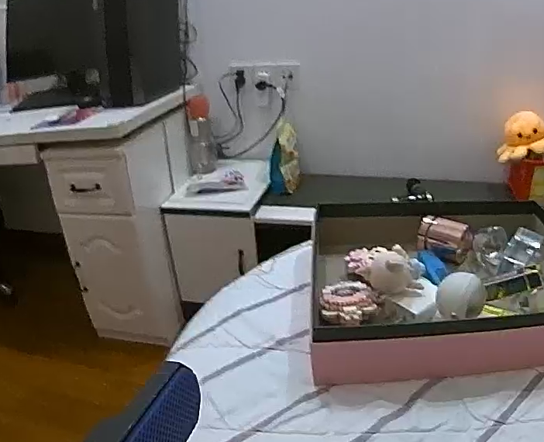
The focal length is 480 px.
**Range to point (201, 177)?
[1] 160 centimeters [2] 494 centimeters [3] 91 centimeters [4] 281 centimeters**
1

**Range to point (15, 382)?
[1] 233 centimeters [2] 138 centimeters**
2

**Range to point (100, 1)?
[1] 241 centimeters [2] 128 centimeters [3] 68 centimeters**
2

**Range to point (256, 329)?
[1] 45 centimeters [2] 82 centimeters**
1

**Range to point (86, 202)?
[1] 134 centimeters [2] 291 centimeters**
1

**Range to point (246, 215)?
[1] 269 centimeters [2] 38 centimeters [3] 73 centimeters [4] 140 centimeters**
4

